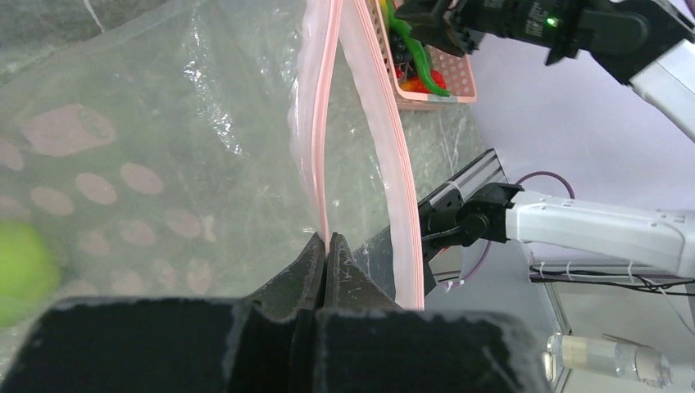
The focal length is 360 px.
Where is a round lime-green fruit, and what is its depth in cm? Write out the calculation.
Location: (29, 270)
Edges: (29, 224), (29, 313)
Apparent size = 313 - 224 = 89 px
True size ≈ 7.2 cm
Depth = focal length × true size / apparent size = 360 × 7.2 / 89 = 29.1 cm
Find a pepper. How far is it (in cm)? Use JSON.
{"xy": [425, 79], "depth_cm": 52.8}
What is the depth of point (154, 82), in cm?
36.9
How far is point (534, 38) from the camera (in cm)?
36.7
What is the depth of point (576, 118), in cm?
64.1
